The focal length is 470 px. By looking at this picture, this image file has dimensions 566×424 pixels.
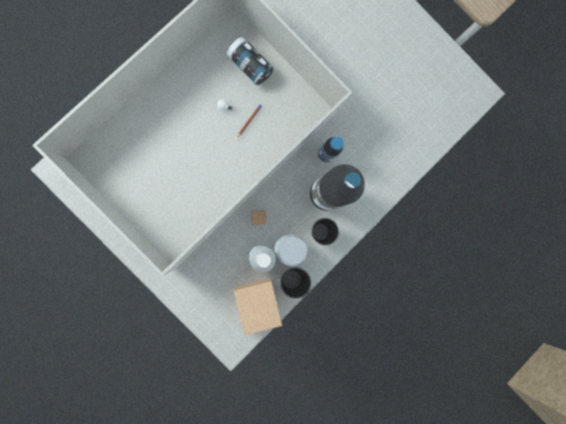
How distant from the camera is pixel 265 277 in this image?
1.227 m

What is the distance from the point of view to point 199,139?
1228 mm

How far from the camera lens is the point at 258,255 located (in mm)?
1055

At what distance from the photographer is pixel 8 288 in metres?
1.888

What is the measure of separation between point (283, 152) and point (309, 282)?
1.138ft

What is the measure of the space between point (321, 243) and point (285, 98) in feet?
1.303

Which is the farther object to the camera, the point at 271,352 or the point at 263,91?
the point at 271,352

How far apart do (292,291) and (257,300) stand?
10.5 centimetres

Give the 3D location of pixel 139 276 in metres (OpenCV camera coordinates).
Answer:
(-0.364, 0.163, 1.200)

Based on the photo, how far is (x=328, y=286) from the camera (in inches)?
78.59

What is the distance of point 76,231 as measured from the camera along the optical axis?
1922 millimetres

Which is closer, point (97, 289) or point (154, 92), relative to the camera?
point (154, 92)

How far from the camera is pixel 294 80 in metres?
1.258

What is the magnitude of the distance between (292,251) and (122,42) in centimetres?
135.9

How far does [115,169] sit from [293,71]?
0.528 m

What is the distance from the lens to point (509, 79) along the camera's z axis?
83.21 inches

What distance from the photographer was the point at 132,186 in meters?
1.207

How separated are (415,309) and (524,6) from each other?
145.1 centimetres

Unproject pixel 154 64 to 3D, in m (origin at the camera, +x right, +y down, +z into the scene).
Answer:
(-0.317, -0.365, 1.165)

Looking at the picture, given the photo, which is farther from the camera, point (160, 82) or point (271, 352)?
point (271, 352)

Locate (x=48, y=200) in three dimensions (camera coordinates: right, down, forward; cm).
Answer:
(-95.2, -4.5, 191.9)
